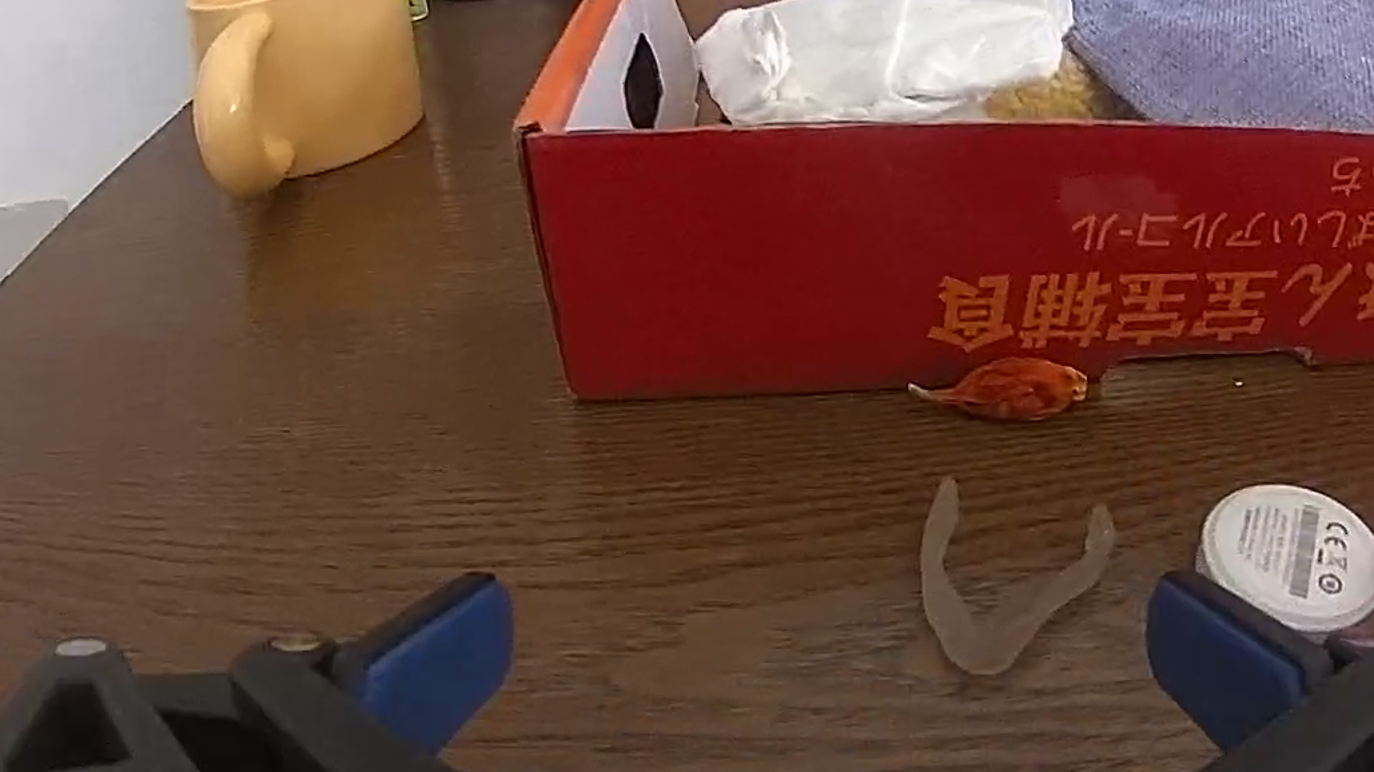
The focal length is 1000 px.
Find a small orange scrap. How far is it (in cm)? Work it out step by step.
Position in the image: (1011, 386)
Endpoints: (908, 389), (1088, 389)
Apparent span = 1088 − 908 = 180 px
Actual span ≈ 4.3 cm
Depth = focal length × actual span ÷ apparent span = 1000 × 4.3 ÷ 180 = 23.9 cm
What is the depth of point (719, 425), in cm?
23.0
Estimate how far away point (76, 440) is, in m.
0.223
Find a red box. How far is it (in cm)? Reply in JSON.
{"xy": [1102, 242], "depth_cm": 21.4}
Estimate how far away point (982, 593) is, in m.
0.187
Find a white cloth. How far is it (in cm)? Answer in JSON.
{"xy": [891, 67], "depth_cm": 25.1}
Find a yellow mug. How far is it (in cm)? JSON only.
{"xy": [301, 86], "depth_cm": 33.1}
